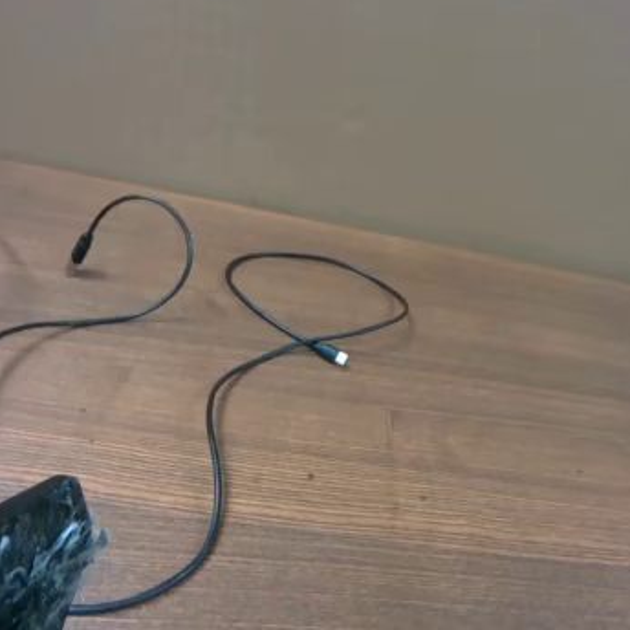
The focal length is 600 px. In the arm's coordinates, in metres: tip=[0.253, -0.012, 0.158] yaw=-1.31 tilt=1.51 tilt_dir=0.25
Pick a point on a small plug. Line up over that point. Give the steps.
Small plug: at (336, 356)
Going straight down, the gripper lands: below the image
Offset right in the image ≈ 0.007 m
Offset up in the image ≈ 0.282 m
Image right, in the arm's axes = (cos(yaw), sin(yaw)) = (cos(-1.31), sin(-1.31)) = (0.258, -0.966)
Image up, in the arm's axes = (-sin(yaw), cos(yaw)) = (0.966, 0.258)
Move = offset right · image right + offset up · image up = 0.007 · (0.258, -0.966) + 0.282 · (0.966, 0.258) = (0.274, 0.066) m
New position = tip + move = (0.253, -0.012) + (0.274, 0.066) = (0.527, 0.054) m
Distance to move = √(0.274² + 0.066²) = 0.282 m
Lined up to begin with (within 0.02 m)? 0.282 ≥ 0.02, so no
